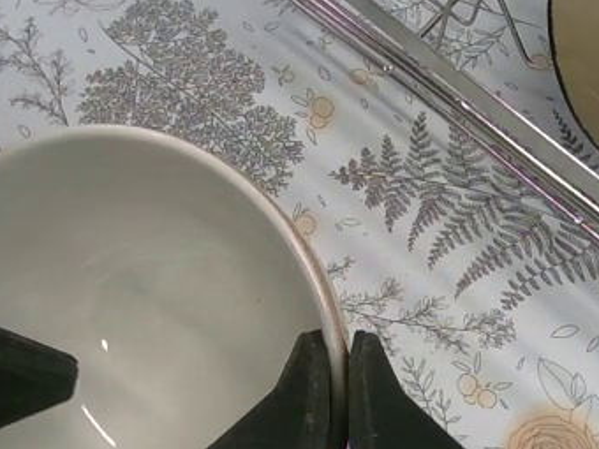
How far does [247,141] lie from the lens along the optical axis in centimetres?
34.6

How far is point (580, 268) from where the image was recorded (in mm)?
305

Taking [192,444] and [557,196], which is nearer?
[192,444]

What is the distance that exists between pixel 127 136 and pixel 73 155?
0.66 inches

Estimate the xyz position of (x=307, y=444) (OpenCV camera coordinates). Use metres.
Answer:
(0.001, 0.028, 0.086)

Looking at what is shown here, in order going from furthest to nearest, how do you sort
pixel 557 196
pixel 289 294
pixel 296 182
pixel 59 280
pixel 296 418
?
pixel 296 182
pixel 557 196
pixel 59 280
pixel 289 294
pixel 296 418

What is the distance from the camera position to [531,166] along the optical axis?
1.008 feet

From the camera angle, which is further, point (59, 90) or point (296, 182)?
point (59, 90)

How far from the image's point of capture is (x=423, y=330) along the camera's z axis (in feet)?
1.014

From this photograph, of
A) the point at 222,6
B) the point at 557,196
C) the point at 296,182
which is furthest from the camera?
the point at 222,6

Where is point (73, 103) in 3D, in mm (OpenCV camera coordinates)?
(-115, -62, 366)

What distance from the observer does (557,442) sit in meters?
0.287

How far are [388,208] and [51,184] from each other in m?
0.186

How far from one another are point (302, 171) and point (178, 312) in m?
0.161

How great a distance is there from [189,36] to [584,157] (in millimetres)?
206

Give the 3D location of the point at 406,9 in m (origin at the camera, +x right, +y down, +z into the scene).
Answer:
(0.054, -0.108, 0.352)

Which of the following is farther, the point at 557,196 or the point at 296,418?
the point at 557,196

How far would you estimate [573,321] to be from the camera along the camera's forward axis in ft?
0.983

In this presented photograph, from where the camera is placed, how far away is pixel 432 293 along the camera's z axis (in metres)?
0.313

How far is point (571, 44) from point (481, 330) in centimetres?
13.1

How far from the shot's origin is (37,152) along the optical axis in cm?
16.1

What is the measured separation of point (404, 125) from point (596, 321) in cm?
12.8

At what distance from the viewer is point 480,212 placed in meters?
0.319
